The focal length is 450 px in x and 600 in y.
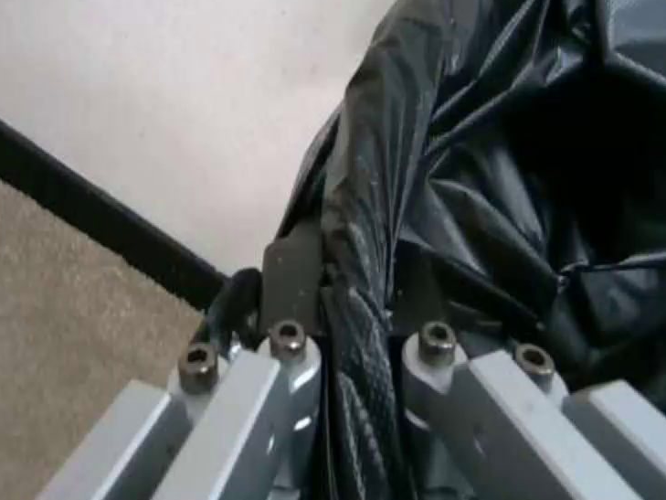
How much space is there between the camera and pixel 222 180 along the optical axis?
535 millimetres

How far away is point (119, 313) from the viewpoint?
0.503 meters

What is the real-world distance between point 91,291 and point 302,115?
0.287 m

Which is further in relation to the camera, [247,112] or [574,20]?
[247,112]

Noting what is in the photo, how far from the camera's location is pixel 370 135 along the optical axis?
12.9 centimetres

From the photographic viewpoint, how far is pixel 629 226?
192 millimetres

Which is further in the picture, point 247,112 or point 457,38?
point 247,112

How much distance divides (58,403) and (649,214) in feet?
1.507

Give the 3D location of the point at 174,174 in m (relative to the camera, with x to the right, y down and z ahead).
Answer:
(-0.193, -0.069, 0.525)

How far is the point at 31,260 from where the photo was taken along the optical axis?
0.461 meters

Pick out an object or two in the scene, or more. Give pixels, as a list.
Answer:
- bag (357, 336)

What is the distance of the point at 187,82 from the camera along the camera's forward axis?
0.481 metres

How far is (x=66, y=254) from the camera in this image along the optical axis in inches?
19.46

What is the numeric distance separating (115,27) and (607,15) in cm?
44.6

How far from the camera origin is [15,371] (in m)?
0.393

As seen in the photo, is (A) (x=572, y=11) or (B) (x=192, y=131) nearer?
(A) (x=572, y=11)

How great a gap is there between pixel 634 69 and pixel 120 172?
0.505 meters

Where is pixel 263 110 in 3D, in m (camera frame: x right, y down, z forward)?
(-0.080, -0.120, 0.504)
